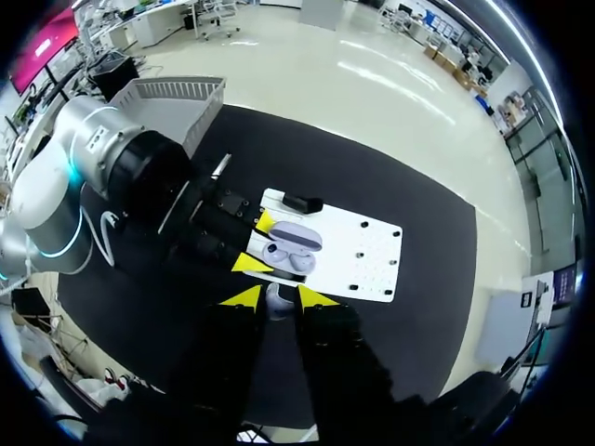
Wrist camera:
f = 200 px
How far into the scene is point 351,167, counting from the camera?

40.1 centimetres.

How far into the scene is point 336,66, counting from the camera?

164.1 centimetres.

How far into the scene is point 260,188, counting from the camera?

36.1 centimetres.

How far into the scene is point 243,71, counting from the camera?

151.5 centimetres.

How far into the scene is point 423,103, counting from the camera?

171.4 centimetres.

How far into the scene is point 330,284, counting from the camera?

32.2 centimetres.

